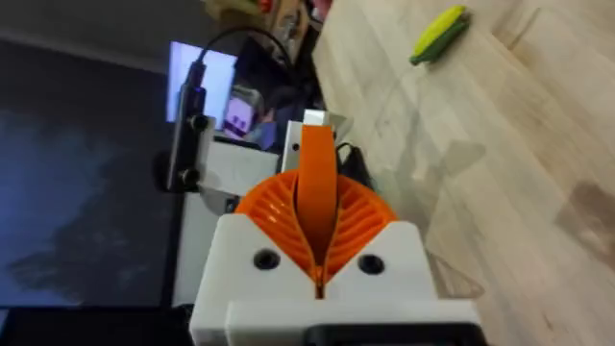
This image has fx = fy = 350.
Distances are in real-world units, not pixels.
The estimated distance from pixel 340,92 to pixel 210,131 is 42 centimetres.
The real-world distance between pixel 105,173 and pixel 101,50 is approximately 100 centimetres.
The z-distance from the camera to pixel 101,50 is 256 centimetres.
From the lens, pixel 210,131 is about 40 centimetres away.
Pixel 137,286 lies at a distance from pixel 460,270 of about 200 centimetres.
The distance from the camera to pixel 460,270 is 38 centimetres.
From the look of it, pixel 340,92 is 76 centimetres from the camera.
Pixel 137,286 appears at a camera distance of 195 centimetres.
